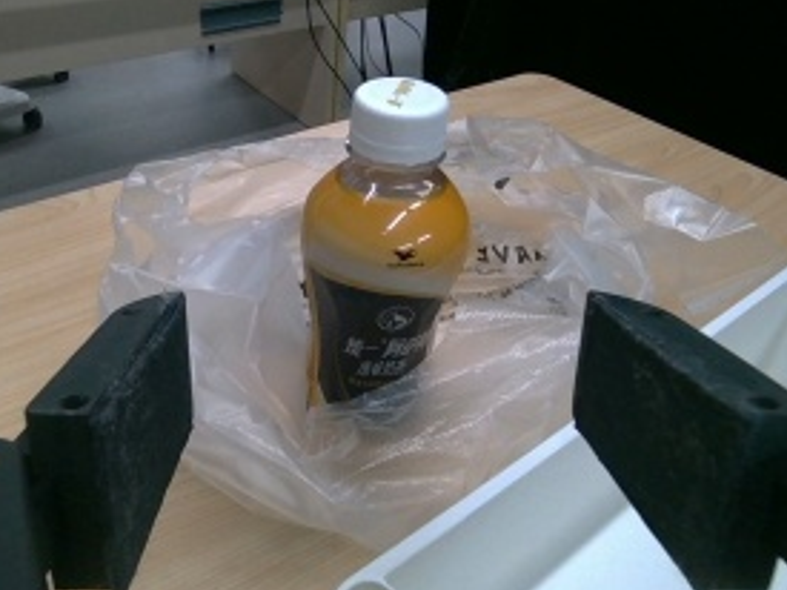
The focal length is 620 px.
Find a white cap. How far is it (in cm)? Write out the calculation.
Position in the image: (399, 104)
Endpoints: (350, 117), (444, 124)
Apparent size = √((444 − 350)² + (124 − 117)²) = 94 px
Real size ≈ 2.8 cm
Depth = focal length × real size ÷ apparent size = 620 × 2.8 ÷ 94 = 18.5 cm
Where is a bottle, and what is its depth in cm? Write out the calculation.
Position in the image: (387, 219)
Endpoints: (301, 244), (467, 235)
Apparent size = √((467 − 301)² + (244 − 235)²) = 166 px
Real size ≈ 5.5 cm
Depth = focal length × real size ÷ apparent size = 620 × 5.5 ÷ 166 = 20.5 cm
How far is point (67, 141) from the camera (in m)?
1.745
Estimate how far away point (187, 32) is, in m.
1.415
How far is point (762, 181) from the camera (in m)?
0.502
